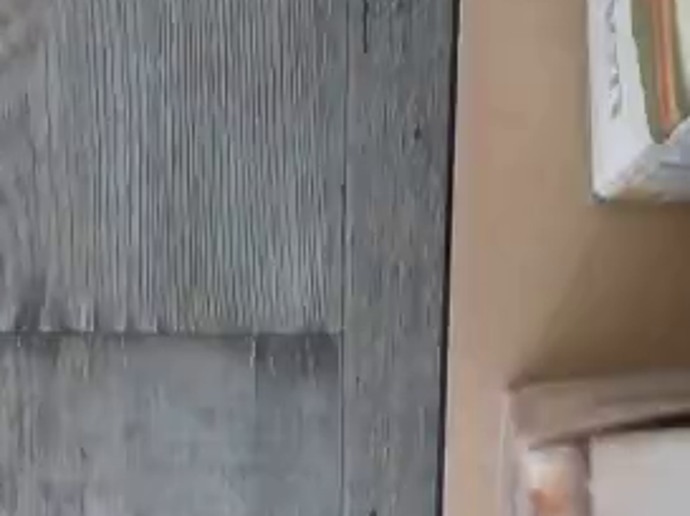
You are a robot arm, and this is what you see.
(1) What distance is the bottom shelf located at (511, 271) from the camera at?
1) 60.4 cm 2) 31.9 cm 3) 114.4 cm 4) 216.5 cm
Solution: 2) 31.9 cm
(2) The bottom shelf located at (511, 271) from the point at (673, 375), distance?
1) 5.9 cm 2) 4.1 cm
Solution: 2) 4.1 cm
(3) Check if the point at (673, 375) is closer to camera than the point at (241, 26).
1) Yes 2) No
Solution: 1) Yes
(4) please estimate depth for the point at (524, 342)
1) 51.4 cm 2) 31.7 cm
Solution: 2) 31.7 cm
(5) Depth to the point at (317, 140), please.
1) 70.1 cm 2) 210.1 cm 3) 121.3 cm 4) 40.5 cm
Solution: 4) 40.5 cm
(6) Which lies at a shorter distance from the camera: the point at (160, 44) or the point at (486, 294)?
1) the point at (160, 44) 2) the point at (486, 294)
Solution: 2) the point at (486, 294)
